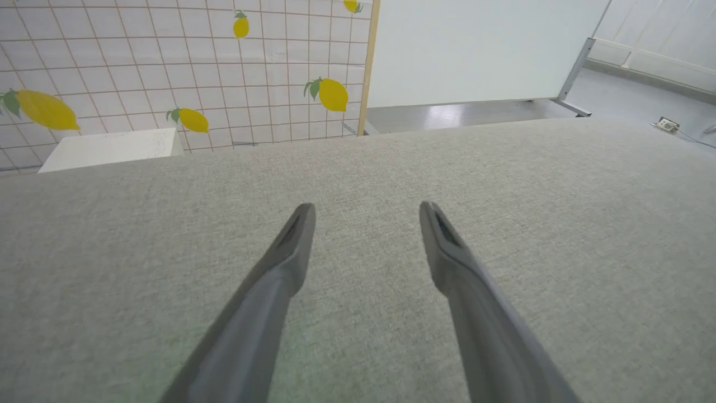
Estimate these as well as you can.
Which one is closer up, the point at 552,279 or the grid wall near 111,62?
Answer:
The point at 552,279 is closer to the camera.
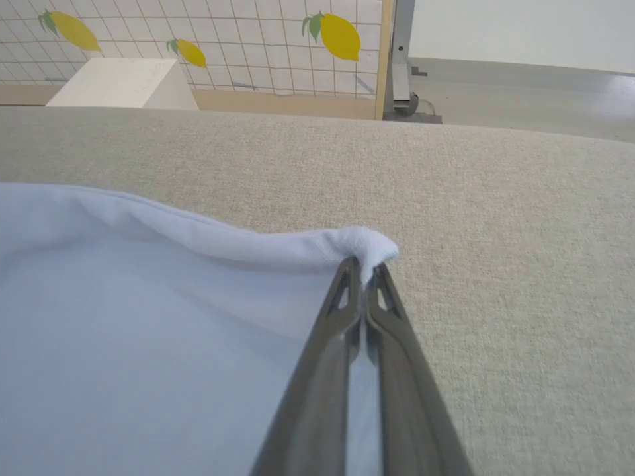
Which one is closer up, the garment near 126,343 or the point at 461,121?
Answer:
The garment near 126,343 is closer to the camera.
